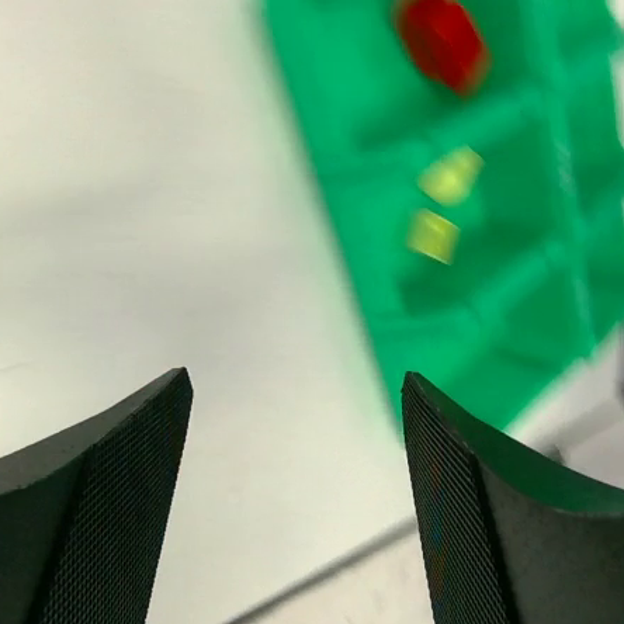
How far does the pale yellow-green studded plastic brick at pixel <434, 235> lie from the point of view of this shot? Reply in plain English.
Approximately 45.4 cm.
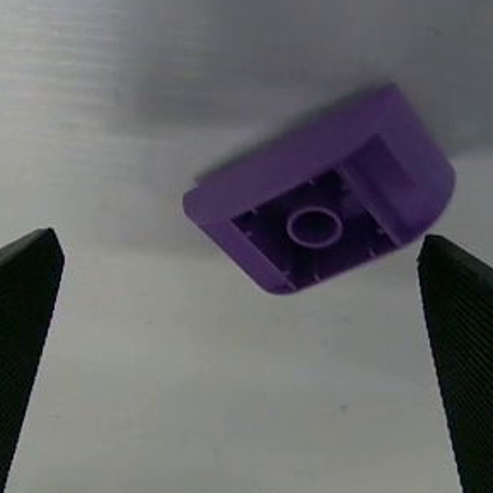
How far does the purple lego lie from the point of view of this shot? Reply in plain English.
Approximately 14.8 cm.
